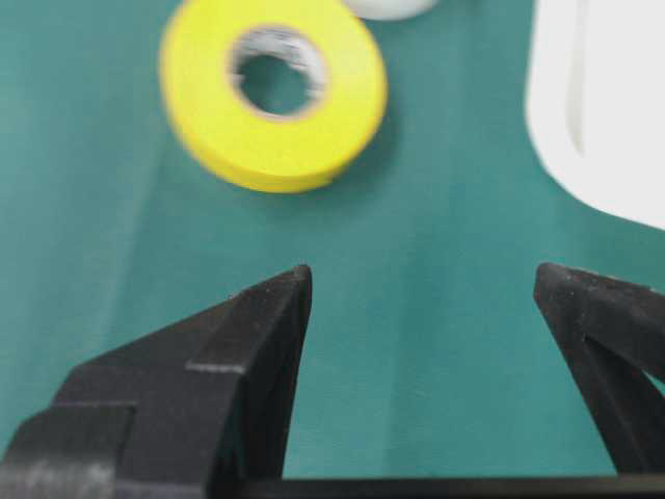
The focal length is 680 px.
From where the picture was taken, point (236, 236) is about 9.3 in away.
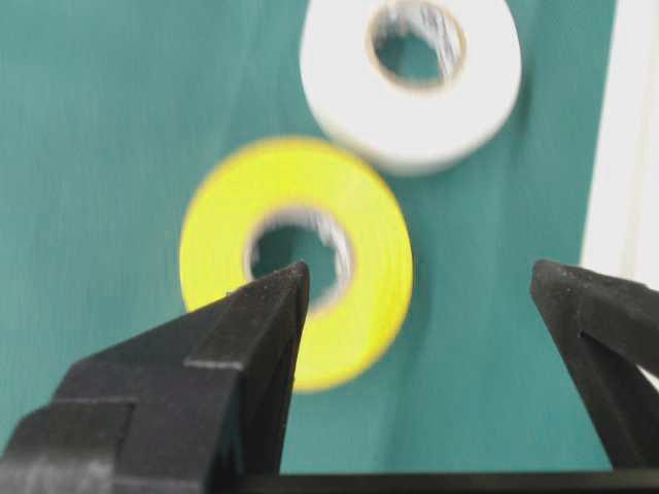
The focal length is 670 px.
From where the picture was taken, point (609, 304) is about 4.7 in away.
